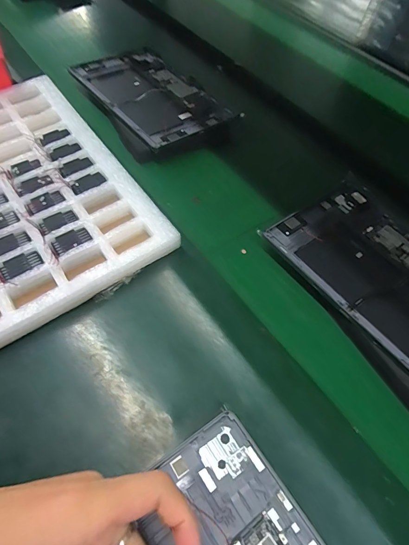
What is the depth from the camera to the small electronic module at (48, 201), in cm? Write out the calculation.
Edge pixels: (26, 209), (62, 194)
True size parallel to the image plane ≈ 4.4 cm
Size in pixels = sqrt((62 - 26)^2 + (209 - 194)^2) = 39 px
Focal length ≈ 340 px
Distance = focal length * true size / size in pixels = 340 * 4.4 / 39 = 38.4 cm
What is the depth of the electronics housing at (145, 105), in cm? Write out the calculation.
Edge pixels: (80, 63), (203, 145)
True size parallel to the image plane ≈ 24.2 cm
Size in pixels = sqrt((203 - 80)^2 + (145 - 63)^2) = 148 px
Distance = focal length * true size / size in pixels = 340 * 24.2 / 148 = 55.6 cm
